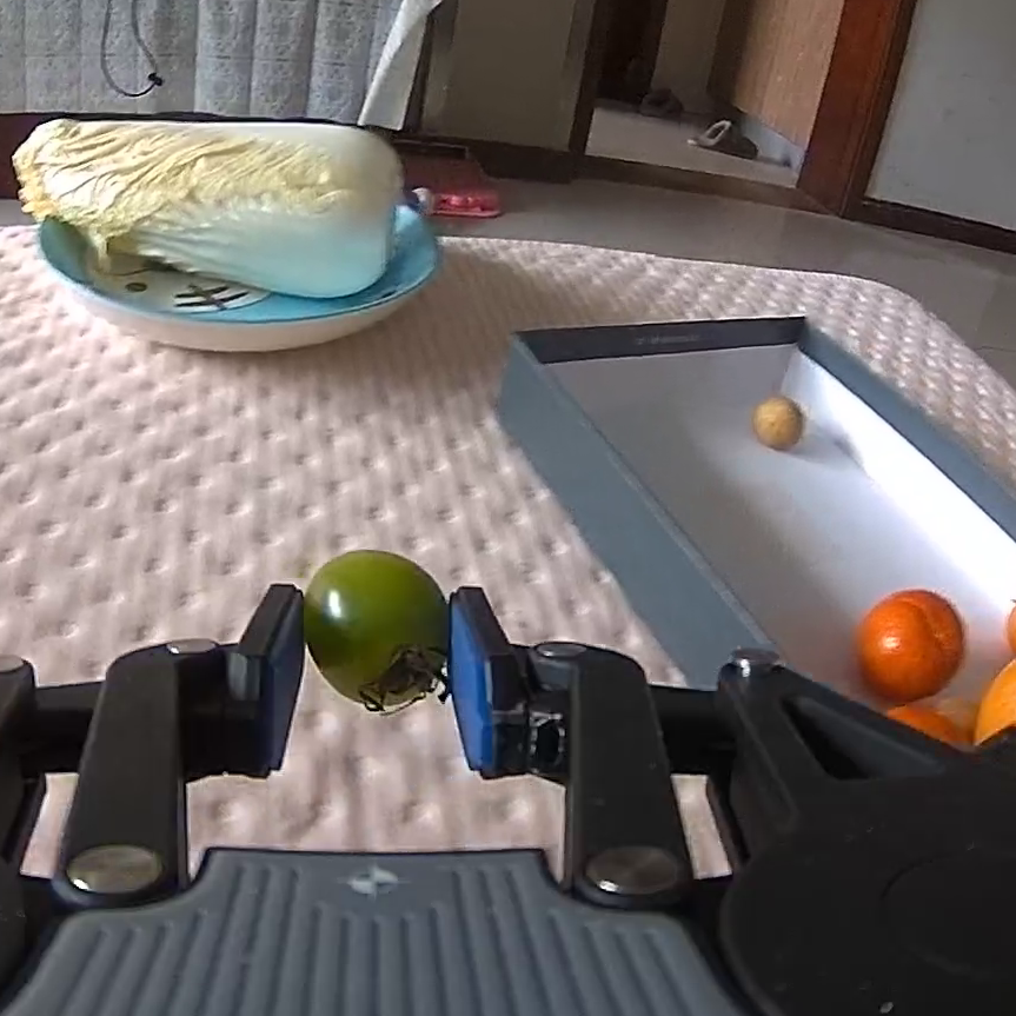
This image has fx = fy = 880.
If a pan meant to centre the napa cabbage went the wrong way, which edge of the view would the napa cabbage drift toward, left or right? left
If x-coordinates increased from the right edge toward the left edge, would the small brown fruit at <777, 419> have a higher x-coordinate than the napa cabbage? no
Which of the green tomato at <377, 639> or the napa cabbage would a wiper moving downward from the image's top border reach sooner? the napa cabbage
From the camera's perspective, is 'to the left of the green tomato at <377, 639>' a wrong description of where the small brown fruit at <777, 419> is? yes
